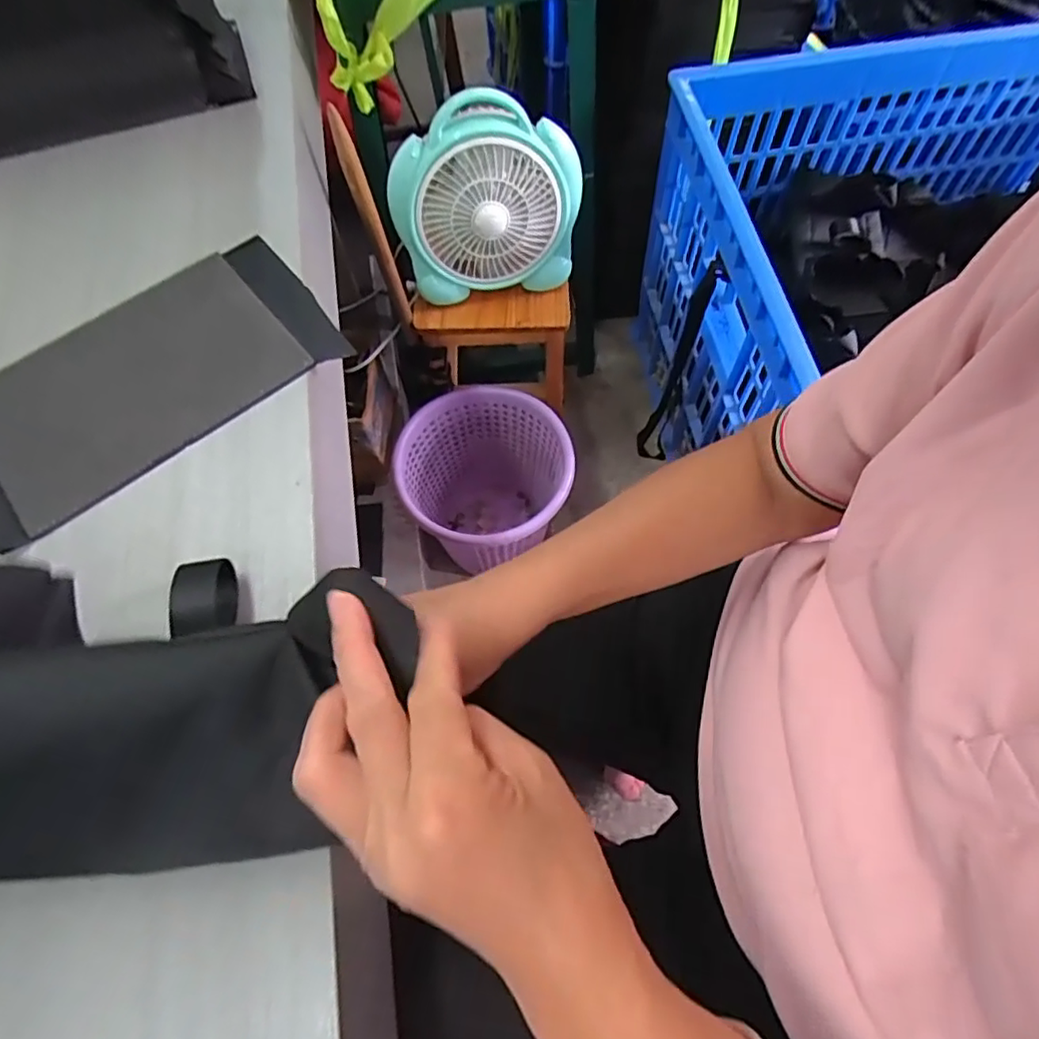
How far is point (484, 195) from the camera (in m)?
0.756
